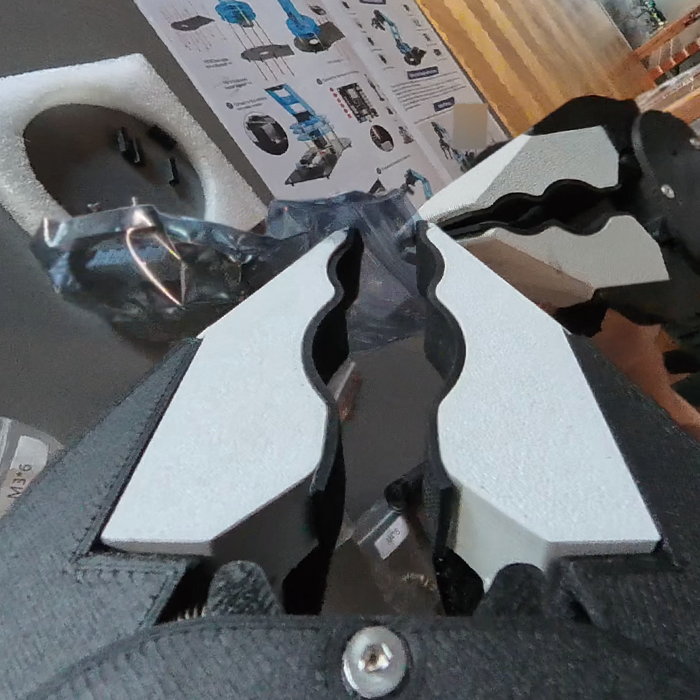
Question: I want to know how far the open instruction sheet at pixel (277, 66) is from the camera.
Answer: Maybe 39.7 centimetres.

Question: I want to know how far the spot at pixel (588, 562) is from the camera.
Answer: Maybe 6.4 centimetres.

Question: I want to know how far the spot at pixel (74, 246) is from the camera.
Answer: Maybe 19.9 centimetres.

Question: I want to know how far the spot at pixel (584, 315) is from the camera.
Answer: Maybe 19.8 centimetres.

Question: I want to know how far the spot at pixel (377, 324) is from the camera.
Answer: Maybe 16.6 centimetres.

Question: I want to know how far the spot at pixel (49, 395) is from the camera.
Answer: Maybe 23.5 centimetres.

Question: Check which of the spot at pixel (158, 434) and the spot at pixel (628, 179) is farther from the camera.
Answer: The spot at pixel (628, 179) is further away.

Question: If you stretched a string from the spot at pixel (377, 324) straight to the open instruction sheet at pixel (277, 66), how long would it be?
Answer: That's roughly 31.8 centimetres.

